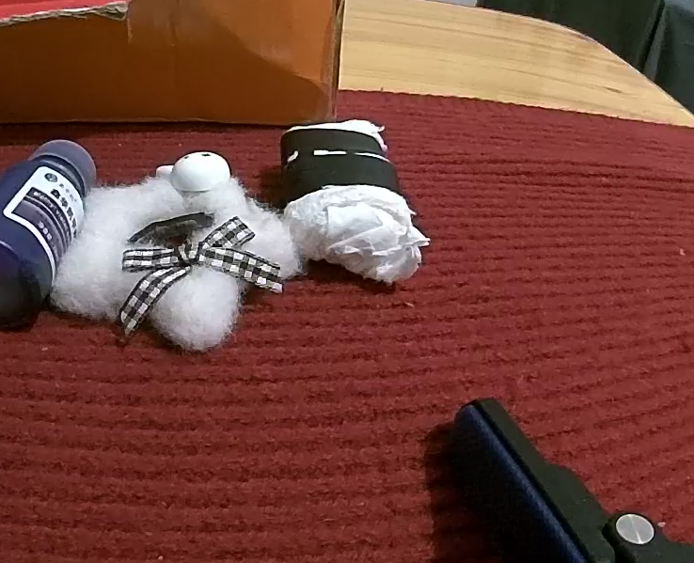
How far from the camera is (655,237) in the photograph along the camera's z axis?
0.665ft

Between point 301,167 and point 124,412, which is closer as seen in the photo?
point 124,412

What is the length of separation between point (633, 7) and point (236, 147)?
0.819 meters

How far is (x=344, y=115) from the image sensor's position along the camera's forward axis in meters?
0.239

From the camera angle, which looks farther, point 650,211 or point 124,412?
point 650,211

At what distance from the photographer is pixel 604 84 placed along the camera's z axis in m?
0.375

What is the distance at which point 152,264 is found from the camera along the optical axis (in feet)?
0.416

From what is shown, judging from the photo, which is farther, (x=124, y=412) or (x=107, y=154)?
(x=107, y=154)

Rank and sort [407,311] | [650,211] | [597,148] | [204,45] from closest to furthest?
[407,311] → [204,45] → [650,211] → [597,148]

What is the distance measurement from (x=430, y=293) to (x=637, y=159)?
0.564 feet

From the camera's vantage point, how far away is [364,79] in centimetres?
29.0

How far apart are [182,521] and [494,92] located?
28.3 centimetres

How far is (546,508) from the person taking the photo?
0.083 meters

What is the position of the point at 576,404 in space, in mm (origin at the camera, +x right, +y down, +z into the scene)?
(58, 30, 134)

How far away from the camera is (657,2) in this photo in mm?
693

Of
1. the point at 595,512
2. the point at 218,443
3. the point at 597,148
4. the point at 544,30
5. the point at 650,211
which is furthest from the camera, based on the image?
the point at 544,30

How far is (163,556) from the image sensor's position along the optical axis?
3.55 inches

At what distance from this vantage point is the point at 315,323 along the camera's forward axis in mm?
142

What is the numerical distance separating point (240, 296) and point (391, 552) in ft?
0.221

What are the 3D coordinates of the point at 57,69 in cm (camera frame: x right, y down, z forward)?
(-9.7, -7.4, 17.3)

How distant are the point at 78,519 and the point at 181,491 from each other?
2.0 centimetres

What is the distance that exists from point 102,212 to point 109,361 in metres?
0.042

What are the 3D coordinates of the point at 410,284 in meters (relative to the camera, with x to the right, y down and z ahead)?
(0.017, 0.001, 0.159)
